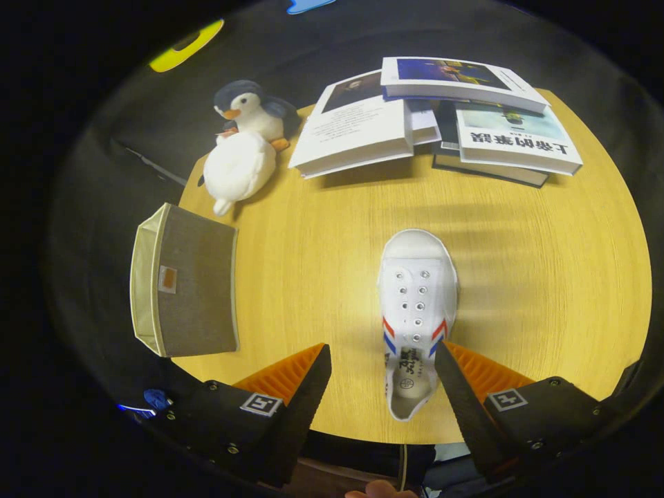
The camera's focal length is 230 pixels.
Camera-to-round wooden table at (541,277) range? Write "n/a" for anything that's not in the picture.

Approx. 7 in

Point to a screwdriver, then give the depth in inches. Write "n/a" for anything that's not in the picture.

n/a

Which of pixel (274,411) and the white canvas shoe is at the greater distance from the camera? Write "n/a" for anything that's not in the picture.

The white canvas shoe

